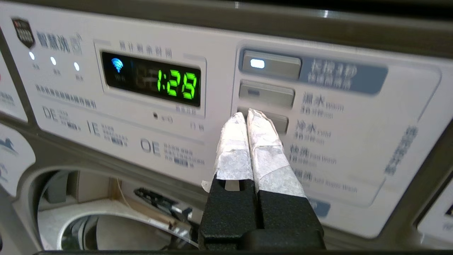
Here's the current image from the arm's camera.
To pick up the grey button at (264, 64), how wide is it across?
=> 1.1 centimetres.
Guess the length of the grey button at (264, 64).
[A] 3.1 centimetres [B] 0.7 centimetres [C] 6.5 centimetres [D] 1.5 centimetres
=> A
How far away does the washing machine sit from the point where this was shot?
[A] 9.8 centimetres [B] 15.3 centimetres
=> B
